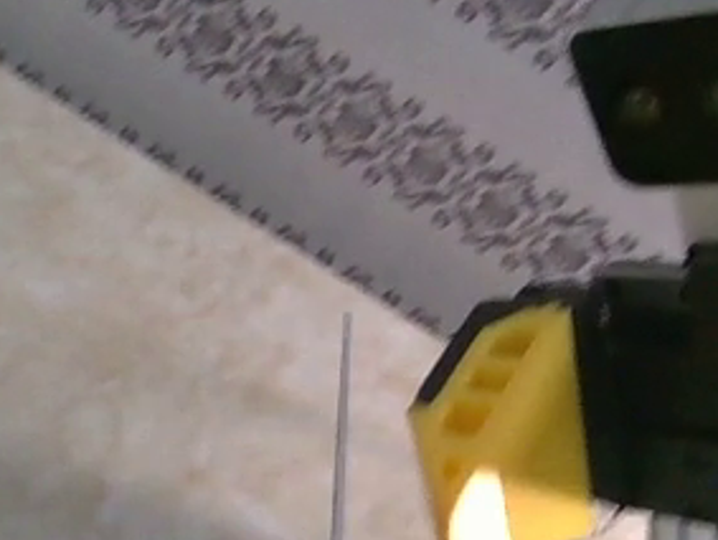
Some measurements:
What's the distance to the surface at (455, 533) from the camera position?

19.4 cm

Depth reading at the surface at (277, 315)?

62.0 cm

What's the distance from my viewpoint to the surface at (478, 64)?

69.7 cm

